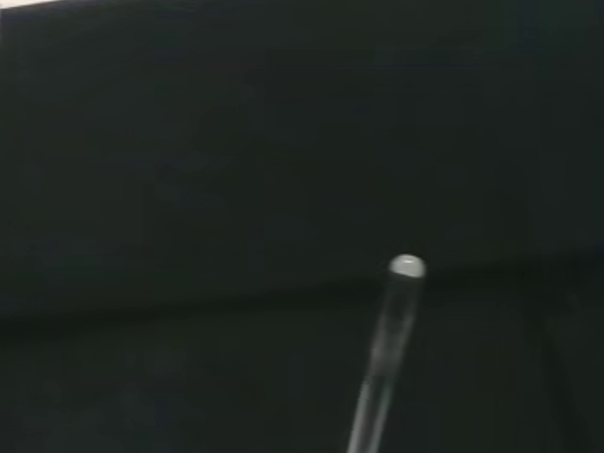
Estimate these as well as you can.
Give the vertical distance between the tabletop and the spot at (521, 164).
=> 0.0 cm
